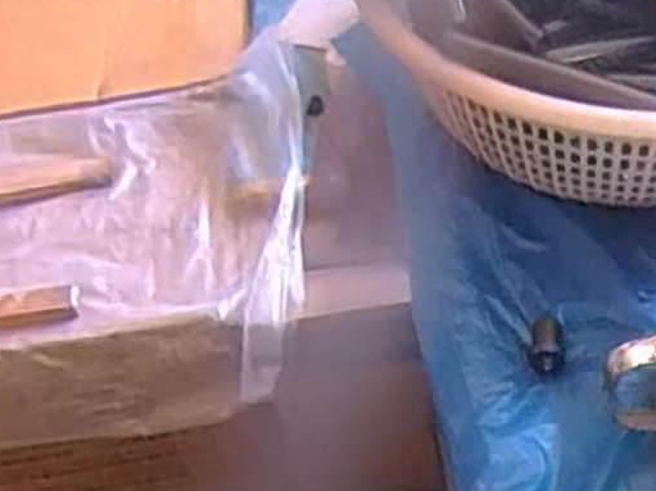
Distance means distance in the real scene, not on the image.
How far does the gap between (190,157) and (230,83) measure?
127mm

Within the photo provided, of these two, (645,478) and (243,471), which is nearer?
(645,478)

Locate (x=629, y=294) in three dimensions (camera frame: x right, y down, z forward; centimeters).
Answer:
(19.7, 3.1, 64.3)

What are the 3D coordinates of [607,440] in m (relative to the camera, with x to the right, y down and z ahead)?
(0.166, 0.115, 0.579)

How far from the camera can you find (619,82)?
0.644 m

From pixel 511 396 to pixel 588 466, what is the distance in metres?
0.070

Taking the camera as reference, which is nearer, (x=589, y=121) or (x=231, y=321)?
(x=589, y=121)

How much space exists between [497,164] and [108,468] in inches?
33.87

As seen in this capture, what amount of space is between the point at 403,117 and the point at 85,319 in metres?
0.592

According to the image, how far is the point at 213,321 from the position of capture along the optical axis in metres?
1.234

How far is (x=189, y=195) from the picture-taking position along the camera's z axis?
4.515 feet

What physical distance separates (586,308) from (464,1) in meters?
0.222

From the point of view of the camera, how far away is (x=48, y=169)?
1.437 meters

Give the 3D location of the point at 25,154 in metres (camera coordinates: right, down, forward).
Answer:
(-0.390, -0.115, 1.482)

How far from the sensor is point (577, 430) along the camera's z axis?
0.595 meters

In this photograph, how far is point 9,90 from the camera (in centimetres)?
164.9

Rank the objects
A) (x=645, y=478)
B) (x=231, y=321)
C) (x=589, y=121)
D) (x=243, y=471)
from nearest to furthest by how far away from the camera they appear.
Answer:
1. (x=645, y=478)
2. (x=589, y=121)
3. (x=231, y=321)
4. (x=243, y=471)

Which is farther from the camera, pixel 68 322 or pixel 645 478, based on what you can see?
pixel 68 322

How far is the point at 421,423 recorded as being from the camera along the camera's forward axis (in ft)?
4.405

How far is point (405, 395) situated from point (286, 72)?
466 mm

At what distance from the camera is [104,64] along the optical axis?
1.656 m

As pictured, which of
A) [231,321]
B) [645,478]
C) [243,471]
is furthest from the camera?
[243,471]

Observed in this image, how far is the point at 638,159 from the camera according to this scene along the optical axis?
641 mm
